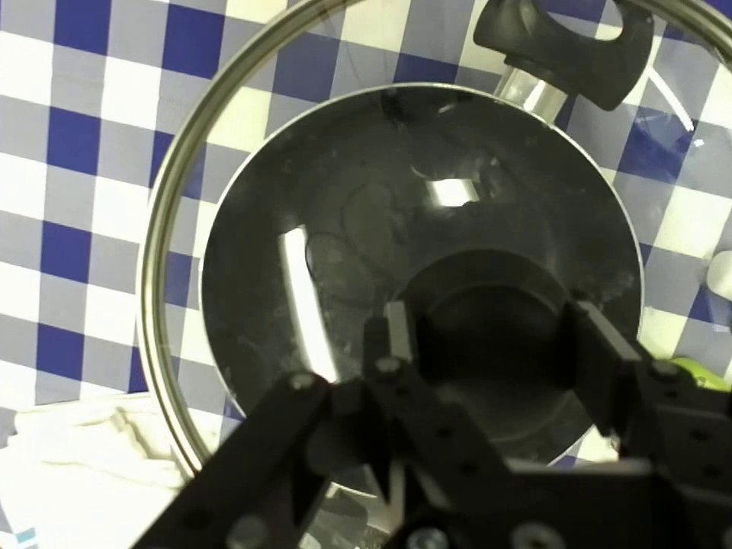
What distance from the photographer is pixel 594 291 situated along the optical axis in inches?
7.86

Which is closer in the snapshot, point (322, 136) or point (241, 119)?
point (322, 136)

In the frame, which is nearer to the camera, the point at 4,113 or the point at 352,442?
the point at 352,442

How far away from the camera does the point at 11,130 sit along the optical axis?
1.404ft

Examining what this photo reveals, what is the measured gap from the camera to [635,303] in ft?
0.654

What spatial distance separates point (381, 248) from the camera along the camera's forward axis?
0.674 ft

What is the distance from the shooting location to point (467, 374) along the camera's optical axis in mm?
153

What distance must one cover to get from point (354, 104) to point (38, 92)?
32.9cm

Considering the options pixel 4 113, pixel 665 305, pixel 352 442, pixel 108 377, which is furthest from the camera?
pixel 108 377

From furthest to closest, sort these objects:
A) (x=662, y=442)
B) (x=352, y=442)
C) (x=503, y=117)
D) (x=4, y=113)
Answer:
1. (x=4, y=113)
2. (x=503, y=117)
3. (x=352, y=442)
4. (x=662, y=442)

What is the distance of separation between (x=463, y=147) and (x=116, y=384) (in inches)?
15.47

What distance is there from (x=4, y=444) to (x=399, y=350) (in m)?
0.508

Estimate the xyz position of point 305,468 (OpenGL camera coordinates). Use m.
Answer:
(-0.012, -0.037, -0.108)

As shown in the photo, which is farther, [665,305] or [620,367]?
[665,305]

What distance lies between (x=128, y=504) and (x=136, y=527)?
0.074ft

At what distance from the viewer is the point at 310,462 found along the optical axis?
110mm

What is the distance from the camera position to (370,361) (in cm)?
13.5

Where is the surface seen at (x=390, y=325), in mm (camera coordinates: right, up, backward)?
(6, -14, -150)

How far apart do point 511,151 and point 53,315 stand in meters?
0.414

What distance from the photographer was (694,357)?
40.4 centimetres

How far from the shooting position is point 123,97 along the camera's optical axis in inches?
16.09

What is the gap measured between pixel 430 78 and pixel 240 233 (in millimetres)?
223

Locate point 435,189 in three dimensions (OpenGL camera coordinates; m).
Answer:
(0.025, 0.030, -0.200)
